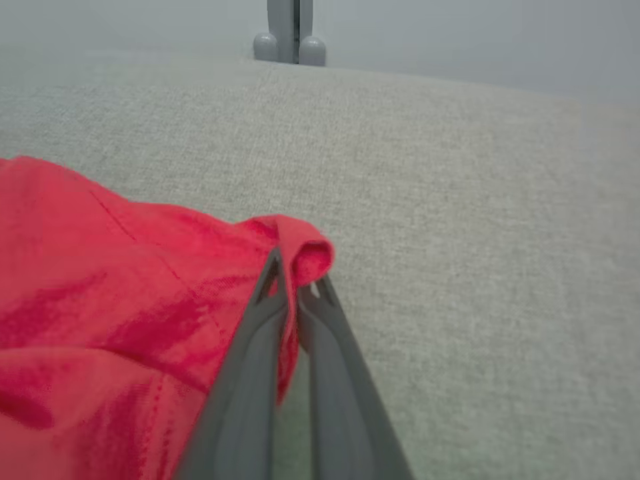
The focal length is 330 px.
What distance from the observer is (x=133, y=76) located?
208mm

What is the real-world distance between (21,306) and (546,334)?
0.625 feet

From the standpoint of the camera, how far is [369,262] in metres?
0.134

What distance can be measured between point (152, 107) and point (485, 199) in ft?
0.623

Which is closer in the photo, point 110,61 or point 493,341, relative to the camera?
point 493,341

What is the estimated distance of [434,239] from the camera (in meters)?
0.143

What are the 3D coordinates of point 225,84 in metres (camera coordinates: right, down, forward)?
(-0.063, -0.103, 0.208)

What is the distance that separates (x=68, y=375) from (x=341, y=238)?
10.8cm

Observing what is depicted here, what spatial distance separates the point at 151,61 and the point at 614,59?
560 millimetres

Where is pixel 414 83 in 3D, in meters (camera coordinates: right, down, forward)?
(0.064, -0.107, 0.225)

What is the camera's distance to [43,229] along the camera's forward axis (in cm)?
12.5

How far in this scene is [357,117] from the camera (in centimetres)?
19.1

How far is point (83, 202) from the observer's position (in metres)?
0.134

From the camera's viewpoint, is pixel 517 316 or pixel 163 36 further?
pixel 163 36

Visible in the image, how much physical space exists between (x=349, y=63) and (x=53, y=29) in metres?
0.512

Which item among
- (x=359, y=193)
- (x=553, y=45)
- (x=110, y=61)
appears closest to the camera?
(x=359, y=193)

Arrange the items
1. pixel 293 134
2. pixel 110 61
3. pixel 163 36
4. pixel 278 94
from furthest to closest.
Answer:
pixel 163 36, pixel 110 61, pixel 278 94, pixel 293 134

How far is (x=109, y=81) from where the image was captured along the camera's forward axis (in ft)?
0.667

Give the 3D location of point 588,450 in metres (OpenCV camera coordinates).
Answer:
(0.086, 0.067, 0.105)

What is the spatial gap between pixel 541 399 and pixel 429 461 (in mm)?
45

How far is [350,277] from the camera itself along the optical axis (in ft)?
0.424

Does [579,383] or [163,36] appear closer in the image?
[579,383]

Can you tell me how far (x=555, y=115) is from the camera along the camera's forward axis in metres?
0.212
